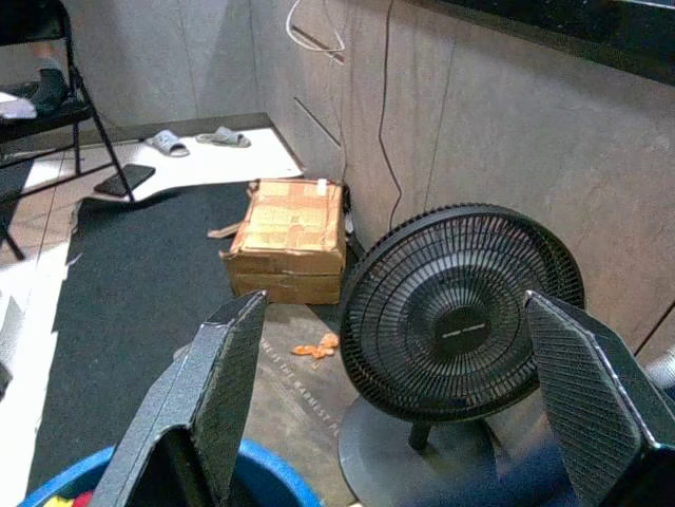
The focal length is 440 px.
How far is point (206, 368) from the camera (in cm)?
7.7
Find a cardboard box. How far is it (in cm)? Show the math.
Position in the image: (287, 252)
Opposite edges: (235, 239), (344, 243)
Span in the image = sqrt((344 - 235)**2 + (243 - 239)**2) = 109 px
True span ~ 28.2 cm
Depth = focal length * true span / span in the image = 440 * 28.2 / 109 = 113.8 cm
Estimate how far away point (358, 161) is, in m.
1.202
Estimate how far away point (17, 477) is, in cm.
84.0
